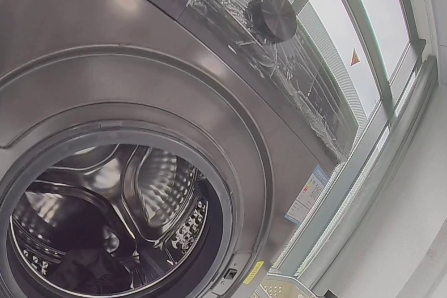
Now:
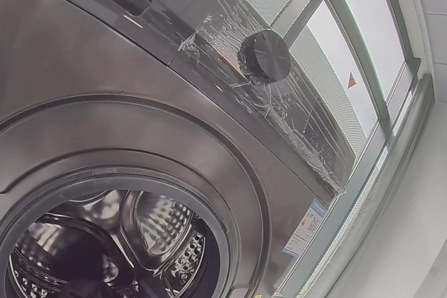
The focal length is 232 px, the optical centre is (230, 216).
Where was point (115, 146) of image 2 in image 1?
[121, 100]
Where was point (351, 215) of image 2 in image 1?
[351, 194]
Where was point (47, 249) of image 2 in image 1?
[47, 220]
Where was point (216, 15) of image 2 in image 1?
out of view
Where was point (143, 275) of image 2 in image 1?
[144, 246]
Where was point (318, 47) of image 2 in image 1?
[321, 24]
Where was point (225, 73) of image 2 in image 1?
[232, 30]
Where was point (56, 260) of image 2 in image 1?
[57, 232]
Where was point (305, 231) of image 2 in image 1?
[307, 197]
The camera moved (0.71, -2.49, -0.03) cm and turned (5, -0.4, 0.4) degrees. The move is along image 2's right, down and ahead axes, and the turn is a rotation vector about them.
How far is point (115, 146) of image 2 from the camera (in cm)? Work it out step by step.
Match in image 1: (121, 100)
Lens distortion: too large to triangulate
Estimated depth ≈ 20.2 cm
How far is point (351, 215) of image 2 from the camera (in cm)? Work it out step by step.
Match in image 1: (351, 194)
Lens distortion: too large to triangulate
Estimated depth ≈ 201.1 cm
